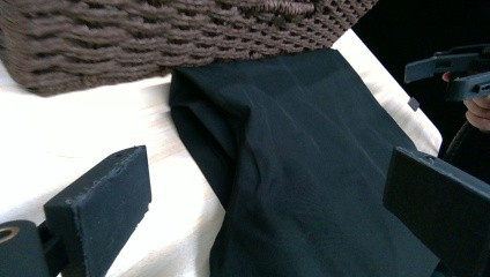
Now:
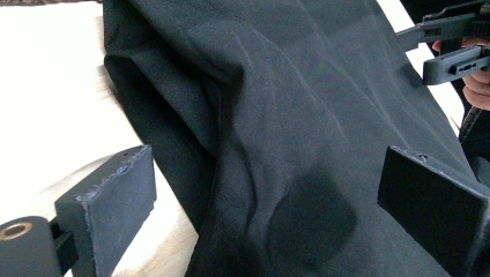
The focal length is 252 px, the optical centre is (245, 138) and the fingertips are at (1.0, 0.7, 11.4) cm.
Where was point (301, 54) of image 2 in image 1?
[286, 100]
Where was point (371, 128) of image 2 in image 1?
[340, 147]
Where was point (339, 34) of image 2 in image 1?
[315, 84]
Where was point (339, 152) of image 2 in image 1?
[315, 160]
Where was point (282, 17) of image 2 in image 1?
[273, 78]
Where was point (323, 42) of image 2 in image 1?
[302, 90]
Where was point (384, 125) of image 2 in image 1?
[351, 145]
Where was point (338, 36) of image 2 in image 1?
[315, 86]
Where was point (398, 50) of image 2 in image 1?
[365, 92]
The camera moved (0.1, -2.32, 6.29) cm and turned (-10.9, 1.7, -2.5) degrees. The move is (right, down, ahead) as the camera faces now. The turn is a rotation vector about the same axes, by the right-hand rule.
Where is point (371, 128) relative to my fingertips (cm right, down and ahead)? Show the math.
In image 1: (340, 147)
Lens distortion: small
With the camera's turn undone = (340, 147) rotated by (10.9, -1.7, 2.5) degrees = (333, 103)
Shift in x = 333 − 371 = -38 px
Pixels from centre = 333 − 245 = 88 px
Depth = (focal length × move right − pixels from centre × move ahead) / shift = (252 × 0.1 − 88 × 6.29) / (-38) = (25.2 − 553.52) / (-38) = -528.32 / (-38) = 13.9 cm
Right of the camera = (x − centre x) × depth / focal length = (371 − 245) × 13.9 / 252 = 7.0 cm
Down from the camera = (y − centre y) × depth / focal length = (128 − 138) × 13.9 / 252 = -0.6 cm
From the fingertips = (right, down, depth) − fingertips = (7.0, -0.6, 13.9) − (1.0, 0.7, 11.4) = (6.0, -1.3, 2.5) cm
Between the fingers? no
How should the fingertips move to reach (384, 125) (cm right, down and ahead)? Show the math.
In image 1: (351, 145)
Lens distortion: small
With the camera's turn undone = (351, 145) rotated by (10.9, -1.7, 2.5) degrees = (344, 101)
Shift in x = 344 − 384 = -40 px
Pixels from centre = 344 − 245 = 99 px
Depth = (focal length × move right − pixels from centre × move ahead) / shift = (252 × 0.1 − 99 × 6.29) / (-40) = (25.2 − 622.71) / (-40) = -597.51 / (-40) = 14.9 cm
Right of the camera = (x − centre x) × depth / focal length = (384 − 245) × 14.9 / 252 = 8.2 cm
Down from the camera = (y − centre y) × depth / focal length = (125 − 138) × 14.9 / 252 = -0.8 cm
From the fingertips = (right, down, depth) − fingertips = (8.2, -0.8, 14.9) − (1.0, 0.7, 11.4) = (7.2, -1.5, 3.5) cm
Between the fingers? no
